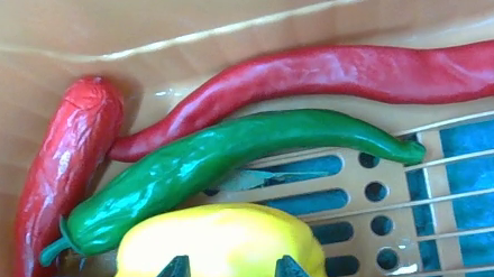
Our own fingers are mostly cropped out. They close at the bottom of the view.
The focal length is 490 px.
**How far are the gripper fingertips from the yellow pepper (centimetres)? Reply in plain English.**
The yellow pepper sits 2.1 cm from the gripper's fingertips.

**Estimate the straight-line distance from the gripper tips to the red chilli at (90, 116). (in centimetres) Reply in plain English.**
Measured at the fingertips, my distance to the red chilli at (90, 116) is 10.6 cm.

